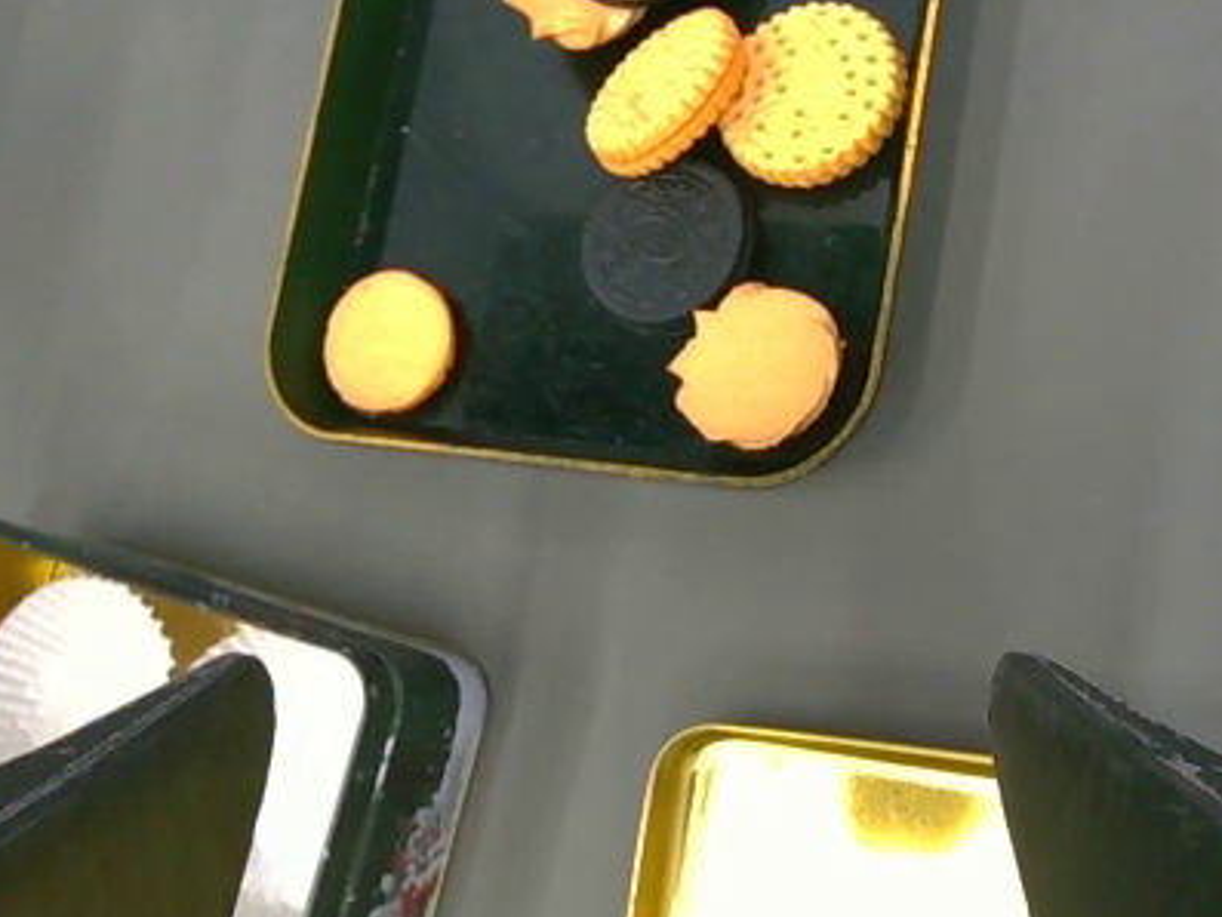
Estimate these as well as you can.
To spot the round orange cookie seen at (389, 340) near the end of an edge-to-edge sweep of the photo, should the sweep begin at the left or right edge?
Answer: Right
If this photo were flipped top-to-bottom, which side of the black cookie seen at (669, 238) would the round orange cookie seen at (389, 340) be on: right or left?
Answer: Left
